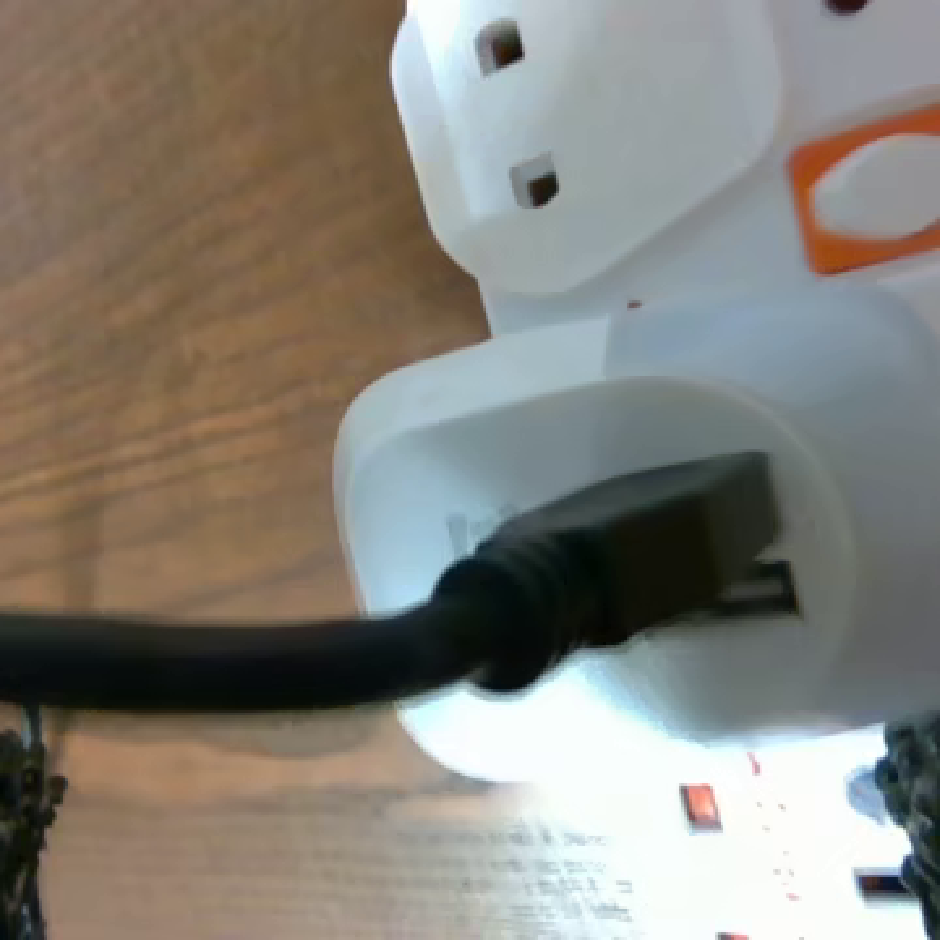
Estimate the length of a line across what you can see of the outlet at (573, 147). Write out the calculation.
Physical span ≈ 4.7 cm
Edge pixels: (411, 147), (768, 147)
Span in the image = 768 − 411 = 357 px
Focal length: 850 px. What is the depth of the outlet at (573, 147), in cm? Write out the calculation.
Depth = focal length × physical span / span in the image = 850 × 4.7 / 357 = 11.2 cm
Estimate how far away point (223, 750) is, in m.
0.198
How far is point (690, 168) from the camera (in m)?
0.104
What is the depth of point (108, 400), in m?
0.197
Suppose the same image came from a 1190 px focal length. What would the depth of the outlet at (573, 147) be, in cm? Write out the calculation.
Depth = focal length × physical span / span in the image = 1190 × 4.7 / 357 = 15.7 cm
